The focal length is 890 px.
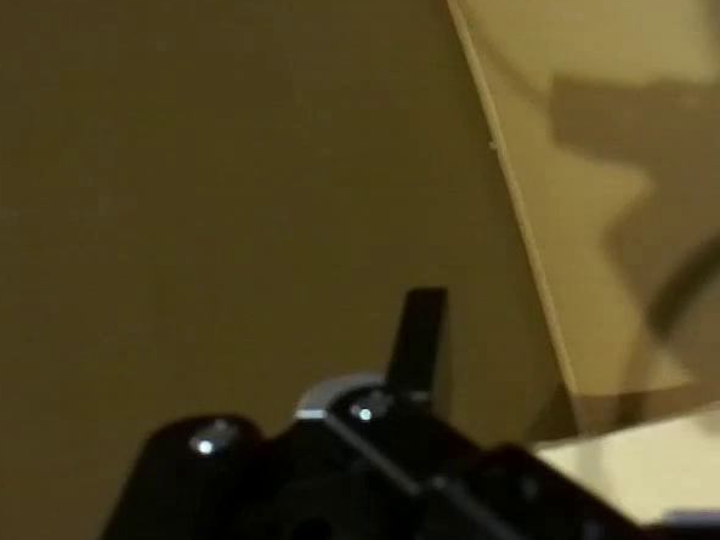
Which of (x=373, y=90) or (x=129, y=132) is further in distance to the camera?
(x=373, y=90)

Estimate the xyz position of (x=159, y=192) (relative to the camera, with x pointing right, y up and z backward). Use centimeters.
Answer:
(-5.8, 2.3, -28.0)

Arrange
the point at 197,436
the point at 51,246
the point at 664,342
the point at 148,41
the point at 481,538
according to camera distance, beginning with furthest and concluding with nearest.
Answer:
the point at 664,342
the point at 148,41
the point at 51,246
the point at 197,436
the point at 481,538

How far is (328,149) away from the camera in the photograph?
13.25 inches

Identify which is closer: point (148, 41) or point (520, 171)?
point (148, 41)

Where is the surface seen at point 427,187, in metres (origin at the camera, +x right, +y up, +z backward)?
(0.029, 0.035, -0.373)

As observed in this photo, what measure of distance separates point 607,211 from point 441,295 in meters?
0.23

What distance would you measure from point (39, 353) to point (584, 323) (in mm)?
225

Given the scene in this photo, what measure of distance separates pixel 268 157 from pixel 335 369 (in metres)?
0.08

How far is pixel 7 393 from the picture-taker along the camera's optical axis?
23.5 centimetres

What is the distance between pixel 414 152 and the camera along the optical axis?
373mm

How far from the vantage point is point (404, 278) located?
0.35m

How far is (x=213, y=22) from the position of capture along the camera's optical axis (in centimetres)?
31.4

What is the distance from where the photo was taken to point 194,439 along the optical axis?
11.1 centimetres

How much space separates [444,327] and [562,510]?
62 mm

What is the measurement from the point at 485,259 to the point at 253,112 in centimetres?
12.3

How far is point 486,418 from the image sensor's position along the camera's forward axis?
0.36 m

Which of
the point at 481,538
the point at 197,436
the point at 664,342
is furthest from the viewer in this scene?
the point at 664,342

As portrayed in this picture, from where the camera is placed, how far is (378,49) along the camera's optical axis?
1.229 ft

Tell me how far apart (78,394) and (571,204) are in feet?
0.71

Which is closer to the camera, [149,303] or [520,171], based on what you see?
[149,303]

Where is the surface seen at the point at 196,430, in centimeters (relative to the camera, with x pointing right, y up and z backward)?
(-1.9, -1.9, -11.3)

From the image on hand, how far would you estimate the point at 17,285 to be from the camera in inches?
9.61
